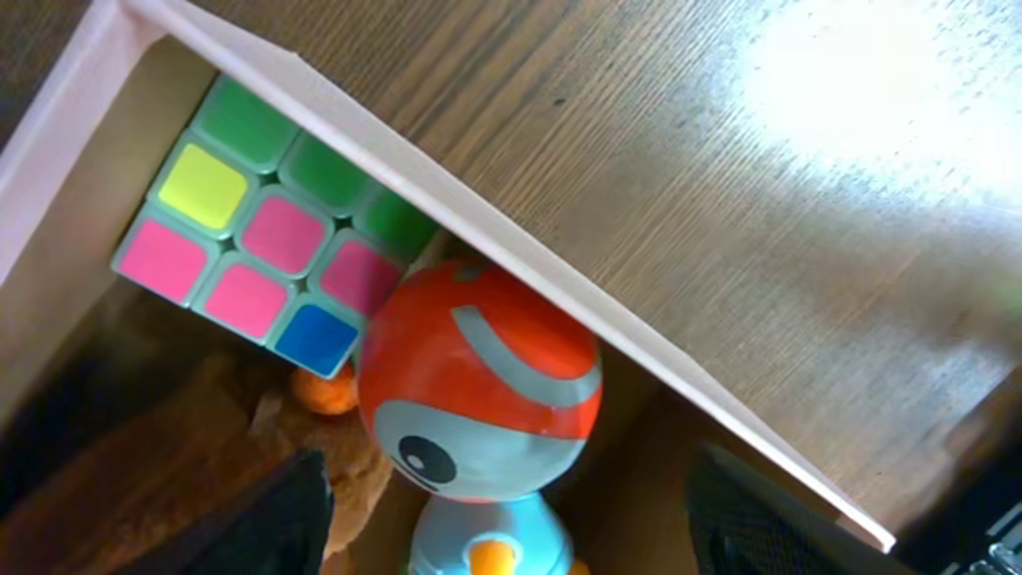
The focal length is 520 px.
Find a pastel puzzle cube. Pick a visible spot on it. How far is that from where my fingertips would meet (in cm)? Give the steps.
Where the fingertips would meet: at (506, 471), depth ≈ 9.5 cm
Pastel puzzle cube: at (285, 230), depth ≈ 11.8 cm
Ahead = object depth − fingertip depth = 11.8 − 9.5 = 2.3 cm
Right of the fingertips ≈ -5.1 cm
Down from the fingertips ≈ -4.7 cm
Straight-line distance = √(ahead² + right² + down²) = √(2.3² + (-5.1)² + (-4.7)²) = 7.3 cm
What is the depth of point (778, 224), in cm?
20.6
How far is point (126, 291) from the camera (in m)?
0.170
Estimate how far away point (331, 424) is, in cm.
14.7
